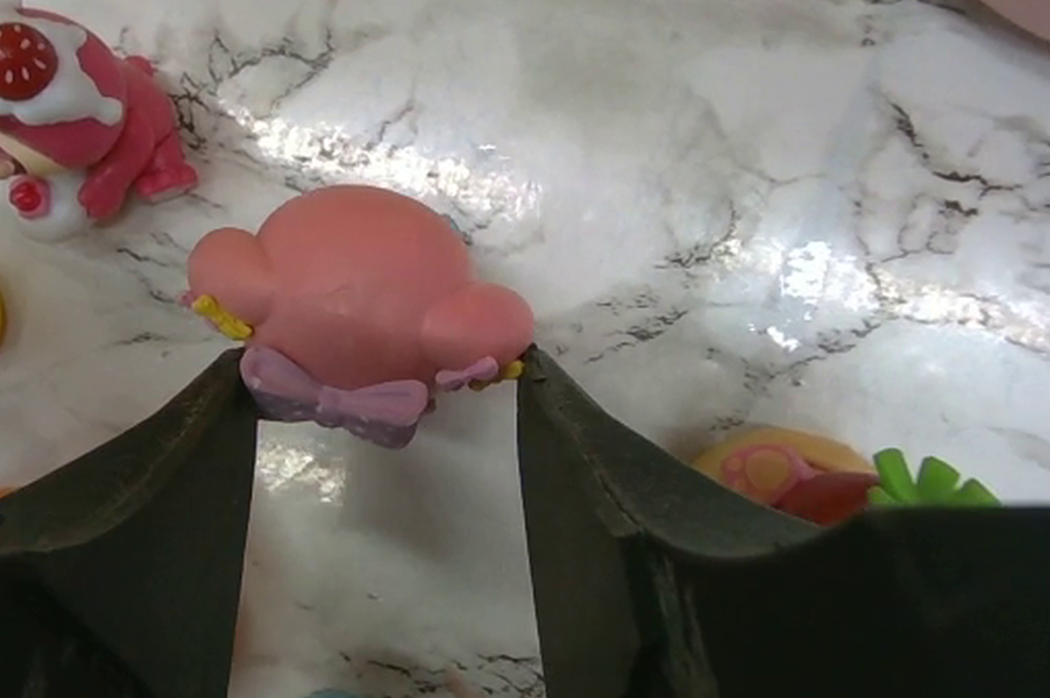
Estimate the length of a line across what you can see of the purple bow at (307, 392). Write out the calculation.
Actual size: about 2.8 cm
Opposite edges: (245, 379), (420, 418)
Apparent size = sqrt((420 - 245)^2 + (418 - 379)^2) = 179 px
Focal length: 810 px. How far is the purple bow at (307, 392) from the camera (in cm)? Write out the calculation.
Distance = focal length * actual size / apparent size = 810 * 2.8 / 179 = 12.7 cm
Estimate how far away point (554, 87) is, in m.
0.188
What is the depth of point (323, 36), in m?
0.196
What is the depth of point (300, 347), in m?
0.128
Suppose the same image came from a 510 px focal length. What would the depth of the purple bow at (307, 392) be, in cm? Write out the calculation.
Distance = focal length * actual size / apparent size = 510 * 2.8 / 179 = 8.0 cm
